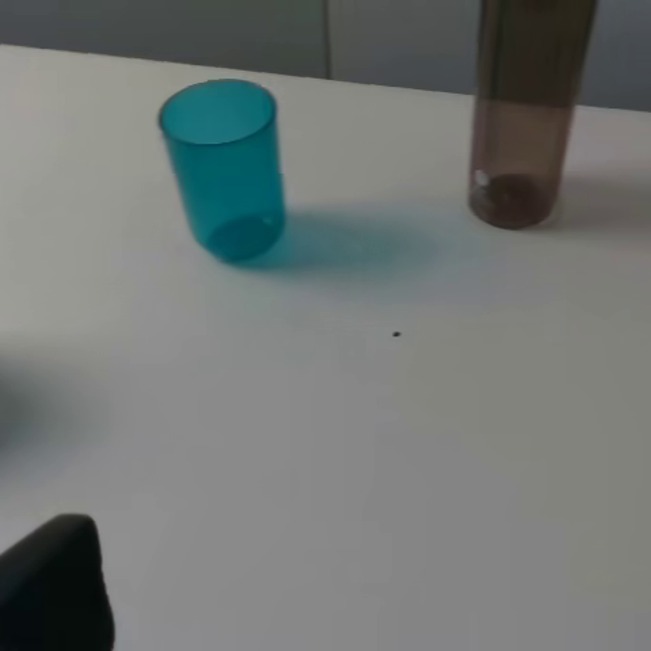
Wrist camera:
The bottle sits 45.9 centimeters from the camera.
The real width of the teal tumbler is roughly 6.4 centimeters.
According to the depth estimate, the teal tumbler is 55.7 centimeters from the camera.
